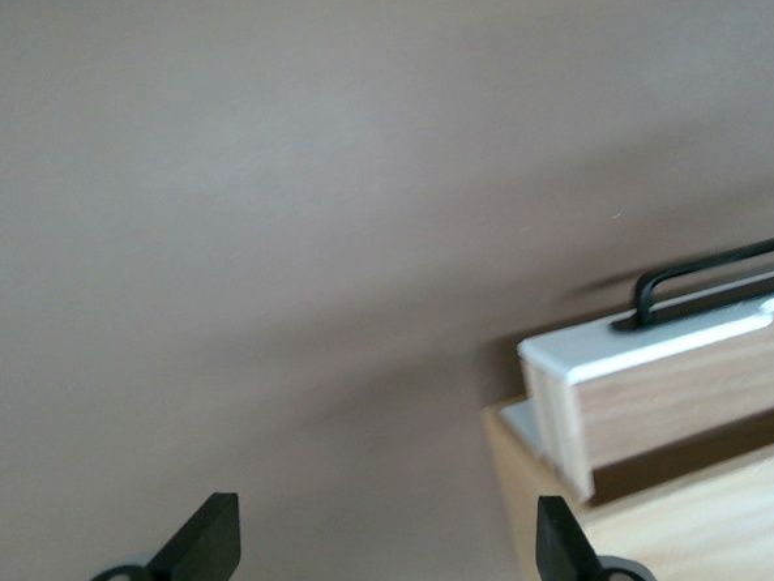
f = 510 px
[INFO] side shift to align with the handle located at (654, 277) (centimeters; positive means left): -17.5
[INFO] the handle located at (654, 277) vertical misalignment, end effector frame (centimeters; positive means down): -7.2
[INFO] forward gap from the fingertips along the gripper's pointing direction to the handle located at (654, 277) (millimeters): 199
